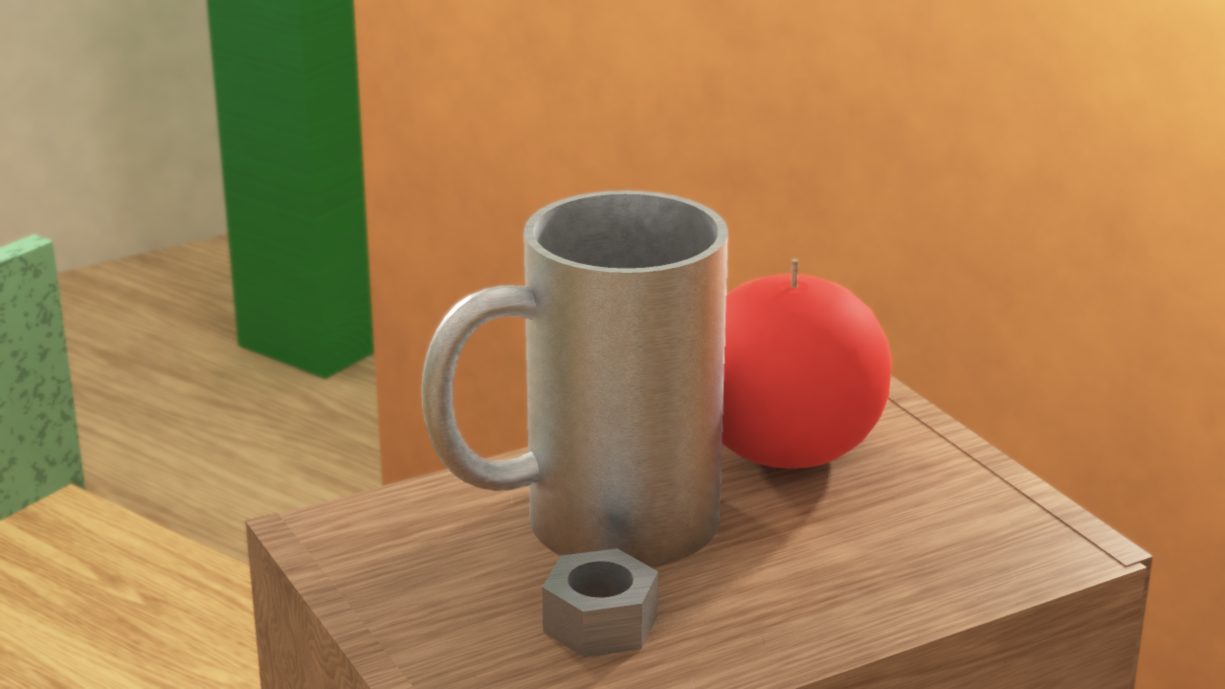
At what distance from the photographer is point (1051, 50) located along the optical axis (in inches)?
50.81

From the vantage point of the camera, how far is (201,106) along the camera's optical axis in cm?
351.6

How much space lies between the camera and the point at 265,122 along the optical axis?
3008 millimetres

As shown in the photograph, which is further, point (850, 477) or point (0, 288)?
point (0, 288)

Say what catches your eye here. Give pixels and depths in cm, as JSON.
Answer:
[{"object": "mug", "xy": [607, 375], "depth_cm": 64.8}]

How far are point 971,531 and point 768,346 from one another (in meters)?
0.09

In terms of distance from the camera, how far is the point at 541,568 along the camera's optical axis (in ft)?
2.23

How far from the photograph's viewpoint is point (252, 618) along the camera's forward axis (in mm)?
1357

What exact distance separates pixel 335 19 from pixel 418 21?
137.2 cm

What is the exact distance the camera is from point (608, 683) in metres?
0.62

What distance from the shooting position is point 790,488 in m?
0.73

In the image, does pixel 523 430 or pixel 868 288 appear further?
pixel 523 430

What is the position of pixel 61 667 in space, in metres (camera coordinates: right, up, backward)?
(-0.348, -0.204, -1.308)

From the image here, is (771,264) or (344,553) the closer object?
(344,553)

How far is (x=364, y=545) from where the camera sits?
0.69 m

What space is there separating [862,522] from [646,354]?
0.11 m

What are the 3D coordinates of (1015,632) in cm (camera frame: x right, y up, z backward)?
(12.9, -9.2, -66.2)

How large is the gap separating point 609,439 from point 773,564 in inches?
2.87
